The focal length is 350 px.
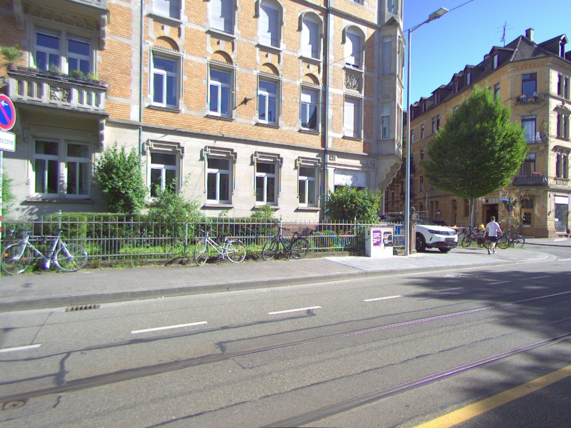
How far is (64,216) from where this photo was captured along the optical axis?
29.6ft

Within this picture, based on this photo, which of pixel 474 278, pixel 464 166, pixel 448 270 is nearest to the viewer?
pixel 474 278

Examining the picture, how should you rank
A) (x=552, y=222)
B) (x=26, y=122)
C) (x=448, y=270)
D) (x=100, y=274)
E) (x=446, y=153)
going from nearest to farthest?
(x=100, y=274) < (x=448, y=270) < (x=26, y=122) < (x=446, y=153) < (x=552, y=222)

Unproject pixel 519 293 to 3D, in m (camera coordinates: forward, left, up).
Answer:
(6.82, -4.68, -1.53)

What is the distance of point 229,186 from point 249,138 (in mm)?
2501

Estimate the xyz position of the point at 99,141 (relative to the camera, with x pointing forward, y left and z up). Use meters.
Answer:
(14.15, 7.26, 2.74)

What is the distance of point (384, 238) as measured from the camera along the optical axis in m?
13.3

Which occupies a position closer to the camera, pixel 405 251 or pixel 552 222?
pixel 405 251

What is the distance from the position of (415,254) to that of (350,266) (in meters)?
4.26

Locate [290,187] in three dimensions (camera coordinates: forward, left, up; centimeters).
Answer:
(1856, -29, 135)

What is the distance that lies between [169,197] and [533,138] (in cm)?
3349

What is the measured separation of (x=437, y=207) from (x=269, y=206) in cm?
3206

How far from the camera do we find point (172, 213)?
32.7ft

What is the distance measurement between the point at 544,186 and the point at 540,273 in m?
26.8

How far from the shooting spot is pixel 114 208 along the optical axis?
13.7 metres

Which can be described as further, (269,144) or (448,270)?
(269,144)

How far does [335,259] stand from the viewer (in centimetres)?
1138

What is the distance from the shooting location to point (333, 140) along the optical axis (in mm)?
19694

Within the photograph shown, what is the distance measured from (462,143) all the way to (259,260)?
51.9ft

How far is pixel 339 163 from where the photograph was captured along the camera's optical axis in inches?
783

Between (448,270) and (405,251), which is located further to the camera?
(405,251)

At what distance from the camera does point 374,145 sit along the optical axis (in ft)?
69.5

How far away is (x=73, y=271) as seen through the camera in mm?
8376
